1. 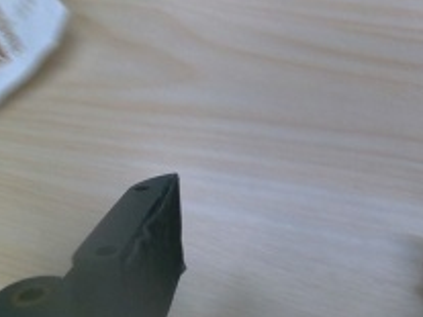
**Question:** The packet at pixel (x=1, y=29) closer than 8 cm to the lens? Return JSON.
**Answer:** {"value": false}

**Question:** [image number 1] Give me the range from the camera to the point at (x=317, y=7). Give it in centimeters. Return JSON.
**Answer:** {"value_cm": 16.2}

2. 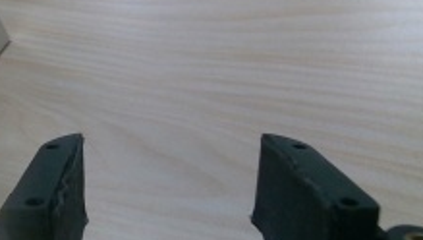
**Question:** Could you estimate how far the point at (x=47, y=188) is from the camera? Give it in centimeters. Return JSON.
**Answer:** {"value_cm": 7.4}

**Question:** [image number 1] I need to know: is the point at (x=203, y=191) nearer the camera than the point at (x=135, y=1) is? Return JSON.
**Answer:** {"value": true}

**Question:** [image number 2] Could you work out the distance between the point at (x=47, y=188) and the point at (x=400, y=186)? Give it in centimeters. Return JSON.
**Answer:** {"value_cm": 15.8}

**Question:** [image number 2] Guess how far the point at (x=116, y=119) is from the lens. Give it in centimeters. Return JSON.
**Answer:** {"value_cm": 21.6}

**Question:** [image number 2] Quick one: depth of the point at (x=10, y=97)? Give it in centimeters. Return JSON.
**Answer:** {"value_cm": 22.9}

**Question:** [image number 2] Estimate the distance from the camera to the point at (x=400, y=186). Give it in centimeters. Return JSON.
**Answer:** {"value_cm": 18.9}

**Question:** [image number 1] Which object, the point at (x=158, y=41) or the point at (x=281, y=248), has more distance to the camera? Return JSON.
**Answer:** {"value": "point at (x=158, y=41)"}

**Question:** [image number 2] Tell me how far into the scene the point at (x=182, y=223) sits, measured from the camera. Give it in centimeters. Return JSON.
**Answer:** {"value_cm": 18.1}

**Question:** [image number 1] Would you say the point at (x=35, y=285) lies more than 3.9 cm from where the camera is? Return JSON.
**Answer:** {"value": true}

